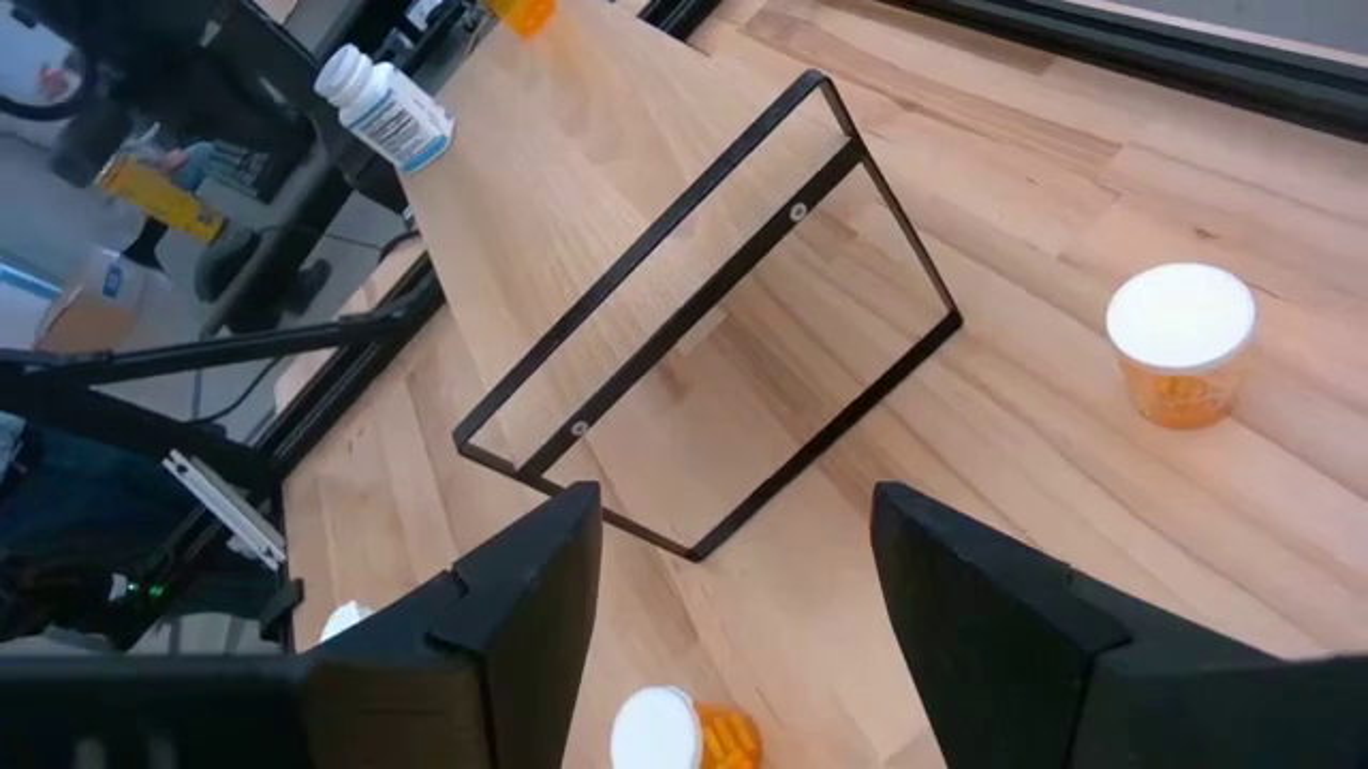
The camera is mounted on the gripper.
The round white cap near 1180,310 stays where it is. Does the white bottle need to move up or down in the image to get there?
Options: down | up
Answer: down
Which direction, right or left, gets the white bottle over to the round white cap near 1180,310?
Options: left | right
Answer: right
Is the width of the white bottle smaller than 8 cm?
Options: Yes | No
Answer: Yes
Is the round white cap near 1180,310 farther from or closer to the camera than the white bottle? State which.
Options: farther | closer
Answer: closer
